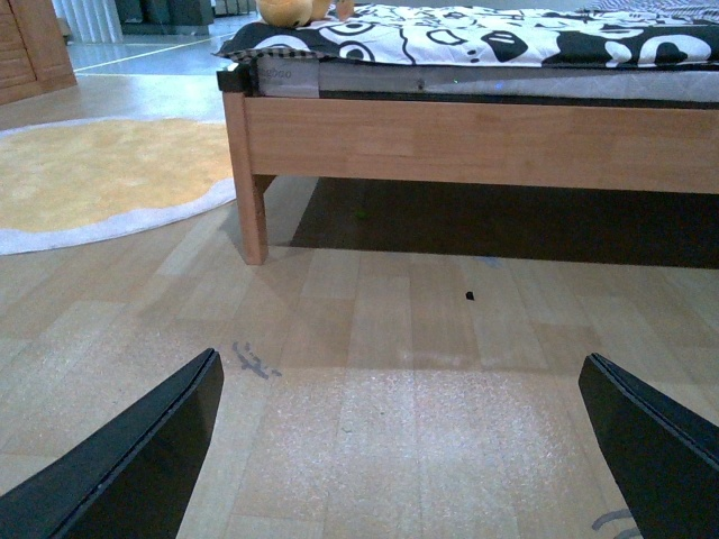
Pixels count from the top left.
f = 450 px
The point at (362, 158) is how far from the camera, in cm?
Looks like 88.5 cm.
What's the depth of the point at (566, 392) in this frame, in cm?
The depth is 76.7 cm.
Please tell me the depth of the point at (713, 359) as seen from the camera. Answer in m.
Roughly 0.847 m.
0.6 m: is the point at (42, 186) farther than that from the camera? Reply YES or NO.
YES
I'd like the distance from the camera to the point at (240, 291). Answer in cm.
The camera is 100.6 cm from the point at (240, 291).
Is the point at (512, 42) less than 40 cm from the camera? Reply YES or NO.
NO
